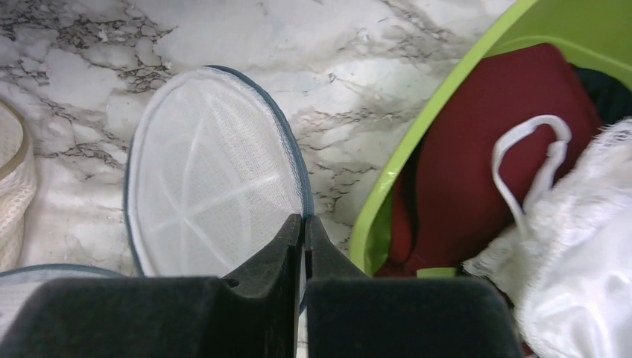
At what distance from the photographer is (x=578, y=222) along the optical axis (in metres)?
0.152

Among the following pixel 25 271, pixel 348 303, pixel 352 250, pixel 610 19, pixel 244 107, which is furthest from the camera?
pixel 25 271

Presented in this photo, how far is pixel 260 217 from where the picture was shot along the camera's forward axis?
0.541 feet

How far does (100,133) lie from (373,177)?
223 millimetres

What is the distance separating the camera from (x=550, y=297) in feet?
0.610

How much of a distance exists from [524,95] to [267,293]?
192 millimetres

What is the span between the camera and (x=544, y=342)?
191mm

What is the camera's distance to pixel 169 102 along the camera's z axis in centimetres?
19.0

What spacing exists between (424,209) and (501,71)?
0.312ft

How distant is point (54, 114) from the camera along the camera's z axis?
253mm

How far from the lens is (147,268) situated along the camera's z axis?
0.206 m

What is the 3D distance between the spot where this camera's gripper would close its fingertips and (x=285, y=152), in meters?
0.034

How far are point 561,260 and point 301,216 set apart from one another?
0.430 feet

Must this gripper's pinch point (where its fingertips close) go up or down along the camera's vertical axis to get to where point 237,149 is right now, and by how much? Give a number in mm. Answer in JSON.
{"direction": "up", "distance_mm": 35}

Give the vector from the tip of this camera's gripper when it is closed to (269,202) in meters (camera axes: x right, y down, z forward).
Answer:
(-0.018, -0.008, 0.013)

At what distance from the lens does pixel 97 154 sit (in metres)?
0.256

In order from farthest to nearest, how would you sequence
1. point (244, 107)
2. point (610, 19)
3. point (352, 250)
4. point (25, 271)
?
1. point (25, 271)
2. point (610, 19)
3. point (352, 250)
4. point (244, 107)

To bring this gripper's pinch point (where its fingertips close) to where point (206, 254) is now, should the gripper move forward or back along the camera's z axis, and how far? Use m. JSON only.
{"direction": "forward", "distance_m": 0.033}

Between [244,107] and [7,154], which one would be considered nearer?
[244,107]

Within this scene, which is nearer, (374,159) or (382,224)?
(382,224)

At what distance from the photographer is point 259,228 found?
0.541ft

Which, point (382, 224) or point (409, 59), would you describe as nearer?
point (382, 224)

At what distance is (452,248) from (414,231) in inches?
1.08

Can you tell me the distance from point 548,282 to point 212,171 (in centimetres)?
18.9

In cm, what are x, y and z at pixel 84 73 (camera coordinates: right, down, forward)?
(-18.6, -8.6, 25.4)

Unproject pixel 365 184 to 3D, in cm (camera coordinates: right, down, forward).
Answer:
(3.9, 0.3, 26.8)

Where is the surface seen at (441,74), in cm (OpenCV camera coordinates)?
(10.3, -8.9, 27.0)
